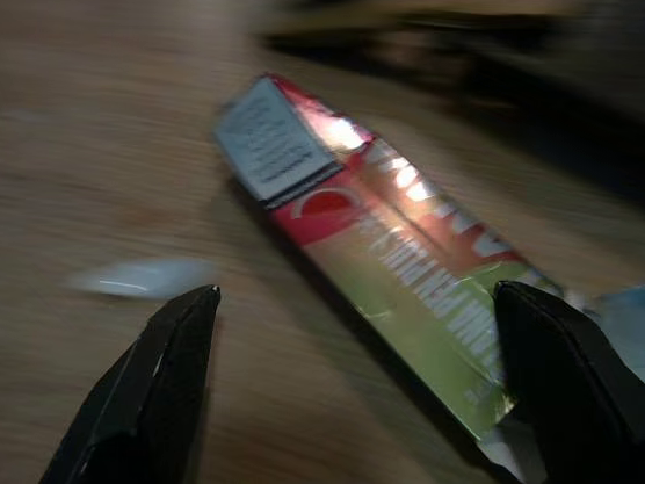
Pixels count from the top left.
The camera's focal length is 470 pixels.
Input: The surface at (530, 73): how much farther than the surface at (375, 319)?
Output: 54 mm
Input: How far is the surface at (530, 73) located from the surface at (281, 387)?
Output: 137 mm
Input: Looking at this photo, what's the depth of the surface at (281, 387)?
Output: 123 mm
